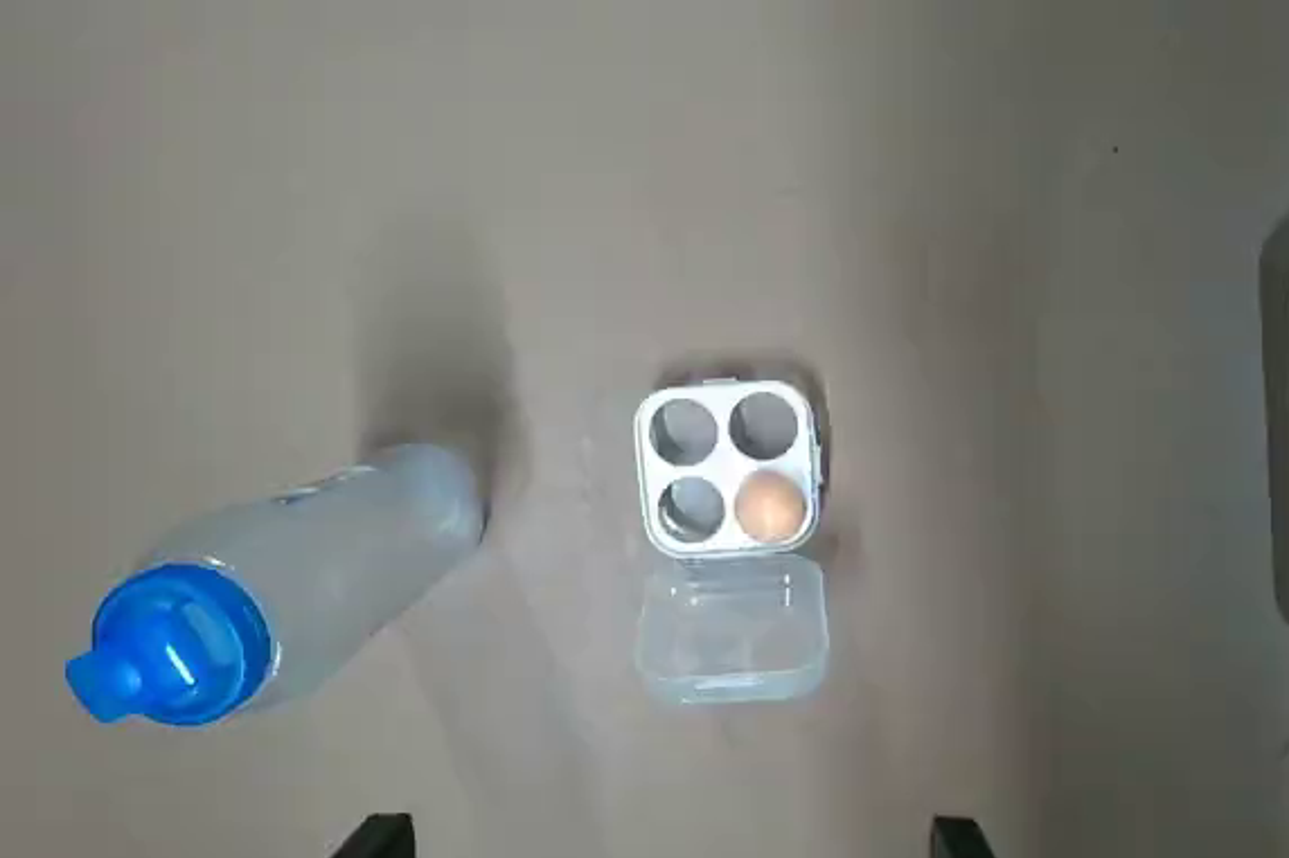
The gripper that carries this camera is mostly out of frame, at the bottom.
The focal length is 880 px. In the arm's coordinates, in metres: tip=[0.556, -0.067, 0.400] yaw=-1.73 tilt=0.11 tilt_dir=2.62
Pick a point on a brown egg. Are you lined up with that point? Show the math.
Brown egg: pixel (769, 498)
Where the gripper would land: (747, 487)
Gap right in the image ~ 0.013 m
Gap up in the image ~ -0.005 m
Image right, in the arm's axes = (cos(yaw), sin(yaw)) = (cos(-1.73), sin(-1.73)) = (-0.159, -0.987)
Image up, in the arm's axes = (-sin(yaw), cos(yaw)) = (0.987, -0.159)
Move = gap right * image right + gap up * image up = 0.013 * (-0.159, -0.987) + (-0.005) * (0.987, -0.159) = (-0.007, -0.012) m
Goal = tip + move = (0.556, -0.067) + (-0.007, -0.012) = (0.549, -0.079) m
Length of the move = sqrt((-0.007)**2 + (-0.012)**2) = 0.014 m
Lined up (within 0.02 m)? 0.014 < 0.02, so yes
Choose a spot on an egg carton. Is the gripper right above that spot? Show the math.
Egg carton: pixel (708, 433)
Where the gripper would land: (747, 487)
Gap right in the image ~ -0.024 m
Gap up in the image ~ 0.030 m
Image right, in the arm's axes = (cos(yaw), sin(yaw)) = (cos(-1.73), sin(-1.73)) = (-0.159, -0.987)
Image up, in the arm's axes = (-sin(yaw), cos(yaw)) = (0.987, -0.159)
Move = gap right * image right + gap up * image up = -0.024 * (-0.159, -0.987) + 0.030 * (0.987, -0.159) = (0.033, 0.019) m
Goal = tip + move = (0.556, -0.067) + (0.033, 0.019) = (0.589, -0.048) m
Length of the move = sqrt(0.033**2 + 0.019**2) = 0.038 m
Lined up (within 0.02 m)? 0.038 >= 0.02, so no
